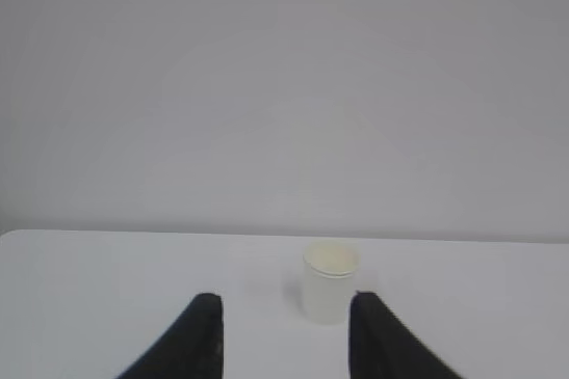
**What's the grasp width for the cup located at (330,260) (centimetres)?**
about 6 centimetres

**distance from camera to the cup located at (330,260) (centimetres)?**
about 62 centimetres

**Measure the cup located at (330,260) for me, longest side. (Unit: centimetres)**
about 10 centimetres

